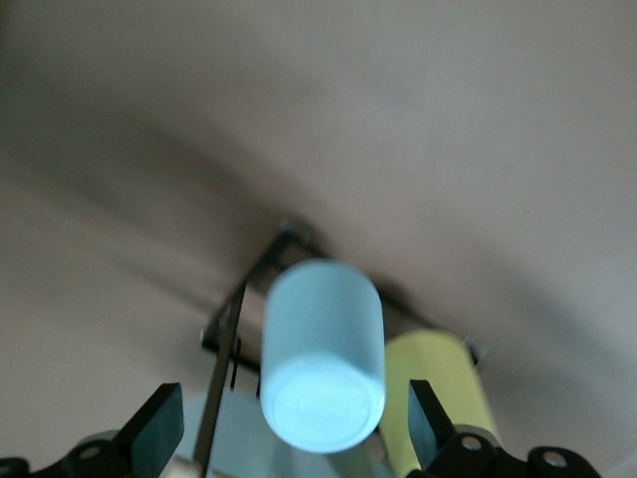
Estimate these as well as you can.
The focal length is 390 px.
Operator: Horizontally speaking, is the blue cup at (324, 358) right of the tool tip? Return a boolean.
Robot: true
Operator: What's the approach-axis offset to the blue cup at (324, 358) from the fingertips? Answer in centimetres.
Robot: 0.9 cm
